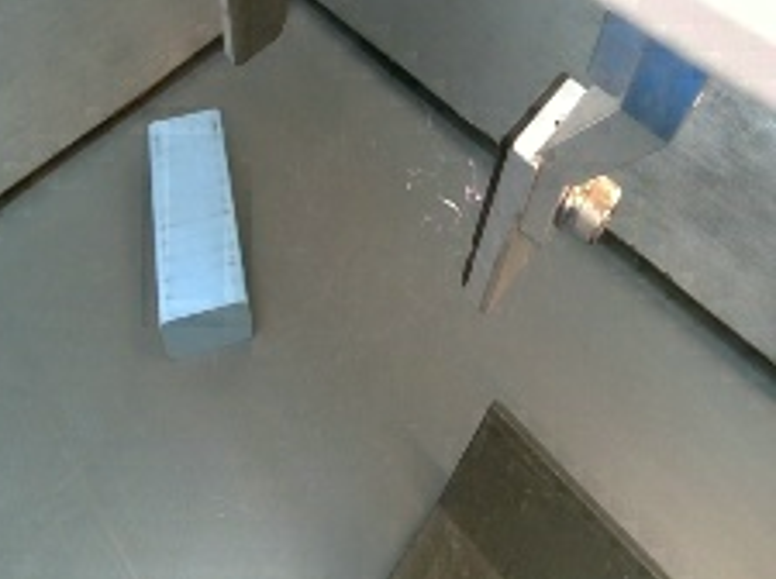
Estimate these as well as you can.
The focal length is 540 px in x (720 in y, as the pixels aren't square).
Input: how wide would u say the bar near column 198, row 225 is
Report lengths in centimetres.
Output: Something like 4 cm.
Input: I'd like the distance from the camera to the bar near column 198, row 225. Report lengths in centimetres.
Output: Looks like 26 cm.
